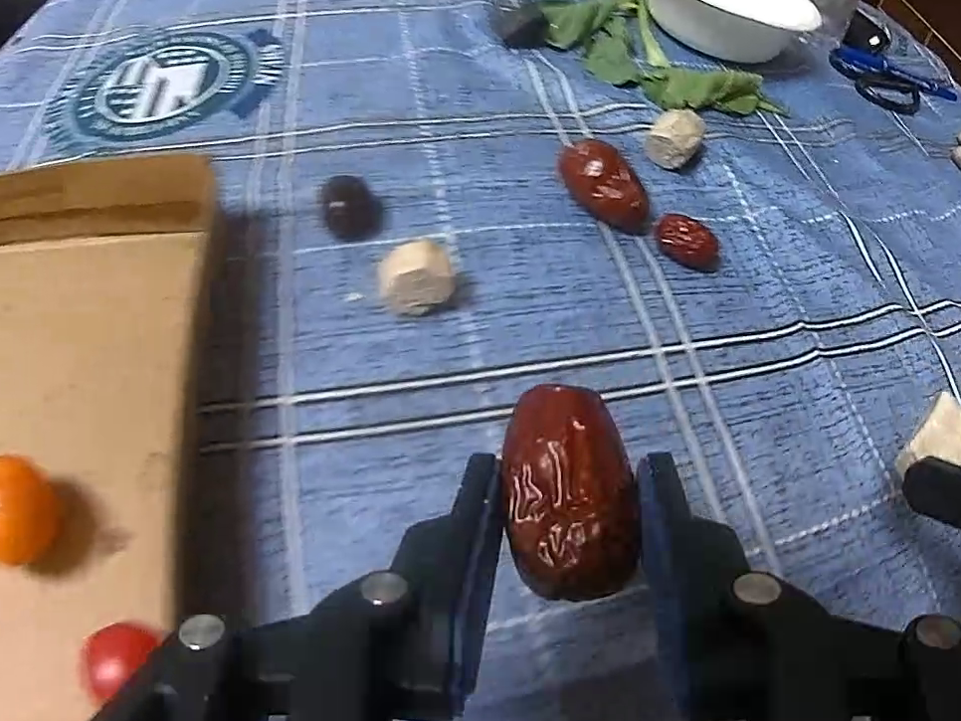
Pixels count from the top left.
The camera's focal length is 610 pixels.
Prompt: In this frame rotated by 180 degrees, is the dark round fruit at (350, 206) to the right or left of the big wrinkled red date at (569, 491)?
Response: right

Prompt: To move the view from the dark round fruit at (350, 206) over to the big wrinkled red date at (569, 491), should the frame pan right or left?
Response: right

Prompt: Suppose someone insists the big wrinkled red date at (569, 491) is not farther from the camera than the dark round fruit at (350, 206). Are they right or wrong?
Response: right

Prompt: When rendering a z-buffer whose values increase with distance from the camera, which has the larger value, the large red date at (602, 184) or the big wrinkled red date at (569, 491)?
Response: the large red date

